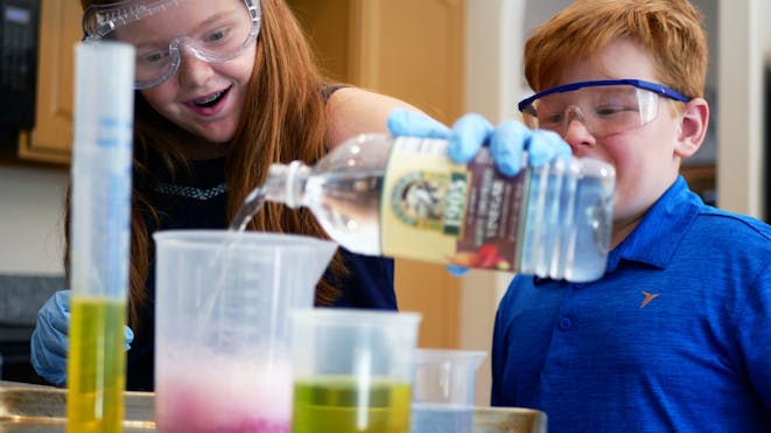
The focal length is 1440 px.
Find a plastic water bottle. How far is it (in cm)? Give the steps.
Pixel: (455, 208)
Opposite edges: (266, 180), (609, 229)
Apparent span = √((609 − 266)² + (229 − 180)²) = 346 px
Actual span ≈ 20.5 cm
Depth = focal length × actual span / apparent span = 1440 × 20.5 / 346 = 85.3 cm
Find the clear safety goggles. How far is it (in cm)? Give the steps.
Pixel: (596, 105)
Opposite edges: (521, 112), (689, 98)
Apparent span = √((689 − 521)² + (112 − 98)²) = 169 px
Actual span ≈ 13.9 cm
Depth = focal length × actual span / apparent span = 1440 × 13.9 / 169 = 118.4 cm
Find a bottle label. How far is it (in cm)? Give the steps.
Pixel: (450, 208)
Opposite edges: (384, 180), (520, 236)
Apparent span = √((520 − 384)² + (236 − 180)²) = 147 px
Actual span ≈ 8.5 cm
Depth = focal length × actual span / apparent span = 1440 × 8.5 / 147 = 83.3 cm
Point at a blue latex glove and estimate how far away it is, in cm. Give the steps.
Pixel: (481, 135)
Opposite edges: (390, 126), (569, 154)
Apparent span = √((569 − 390)² + (154 − 126)²) = 181 px
Actual span ≈ 10.6 cm
Depth = focal length × actual span / apparent span = 1440 × 10.6 / 181 = 84.3 cm
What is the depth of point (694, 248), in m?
1.159
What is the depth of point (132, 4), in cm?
115.6
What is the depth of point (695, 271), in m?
1.142
